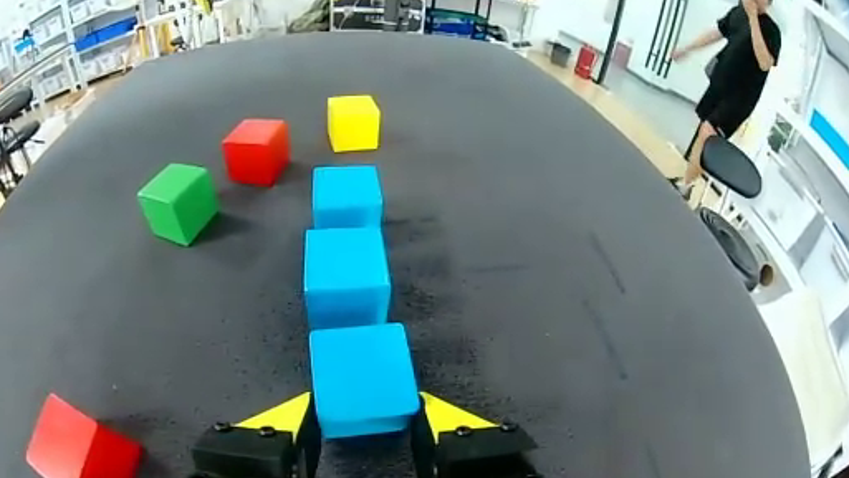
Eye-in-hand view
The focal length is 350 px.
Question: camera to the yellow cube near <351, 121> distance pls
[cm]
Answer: 21.2 cm.

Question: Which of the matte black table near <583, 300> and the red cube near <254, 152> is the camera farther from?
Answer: The red cube.

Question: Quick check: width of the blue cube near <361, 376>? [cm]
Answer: 2.9 cm.

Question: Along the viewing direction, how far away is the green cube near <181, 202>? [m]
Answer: 0.150 m.

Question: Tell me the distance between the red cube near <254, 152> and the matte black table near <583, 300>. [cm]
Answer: 19.4 cm.

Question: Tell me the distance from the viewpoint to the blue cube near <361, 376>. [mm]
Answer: 93 mm.

